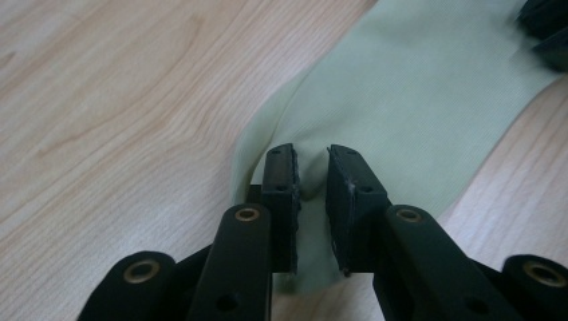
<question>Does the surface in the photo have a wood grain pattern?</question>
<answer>Yes, it does.</answer>
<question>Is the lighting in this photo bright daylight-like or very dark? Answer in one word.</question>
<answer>Bright</answer>
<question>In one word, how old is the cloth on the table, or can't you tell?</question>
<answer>Unknown</answer>
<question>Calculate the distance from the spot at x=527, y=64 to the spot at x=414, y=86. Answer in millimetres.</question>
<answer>45 mm</answer>
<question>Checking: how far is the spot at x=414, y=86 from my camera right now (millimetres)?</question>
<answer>113 mm</answer>
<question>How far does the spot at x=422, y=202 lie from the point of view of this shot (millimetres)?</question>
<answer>96 mm</answer>
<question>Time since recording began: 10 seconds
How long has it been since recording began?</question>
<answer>It has been 10 seconds since recording began.</answer>
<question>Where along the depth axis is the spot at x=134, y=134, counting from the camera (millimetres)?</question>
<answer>131 mm</answer>
